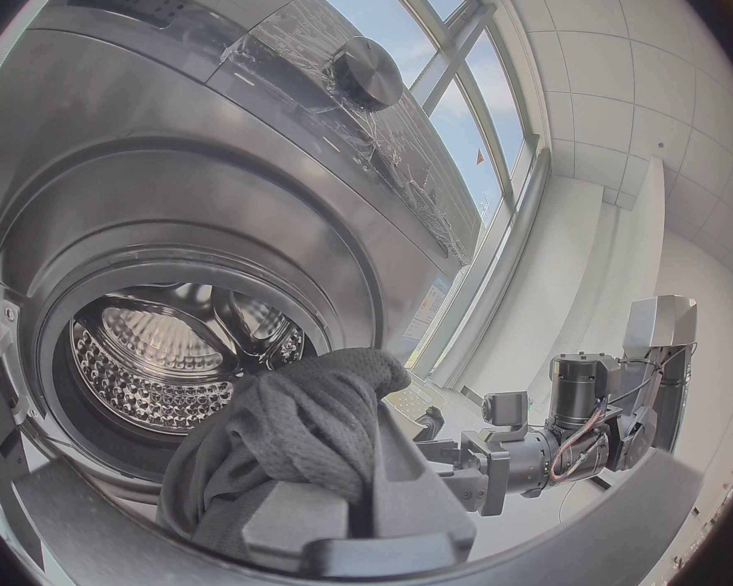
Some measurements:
What's the straight distance from point (511, 147) over to point (276, 325) in cm? Number only.
Answer: 235
Need depth of point (247, 284) from the camera. In cm, please. Number only.
Answer: 15
What's the distance from my viewpoint to point (511, 147) in cm? Number only.
Answer: 153
Ranking point (266, 103) and point (462, 144) by distance from the camera, which comes out farther?
Answer: point (462, 144)
Please report the distance between the lens and point (390, 284). In cm, please. Number only.
Answer: 25
